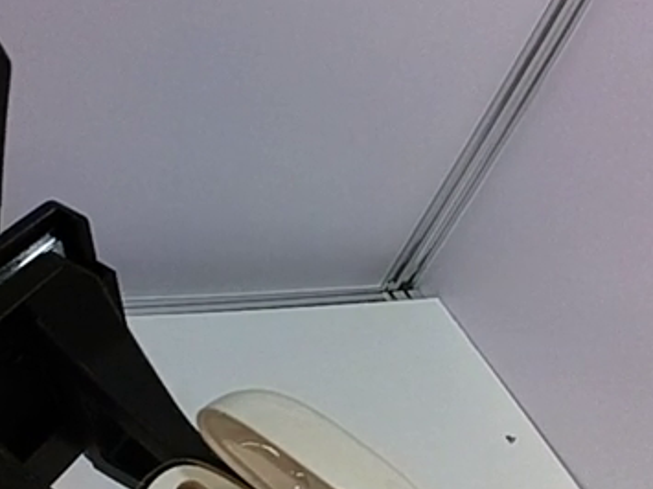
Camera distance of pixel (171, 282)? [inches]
Maybe 28.0 inches.
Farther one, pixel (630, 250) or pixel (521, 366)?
The more distant is pixel (521, 366).
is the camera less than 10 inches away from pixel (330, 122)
No
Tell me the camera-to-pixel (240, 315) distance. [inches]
Its depth is about 26.9 inches.
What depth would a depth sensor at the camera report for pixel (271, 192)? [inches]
Somewhere near 27.2 inches.
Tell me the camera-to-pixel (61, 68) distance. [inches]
Depth: 18.8 inches.
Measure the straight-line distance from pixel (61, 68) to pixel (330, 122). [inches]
Roughly 11.4 inches.
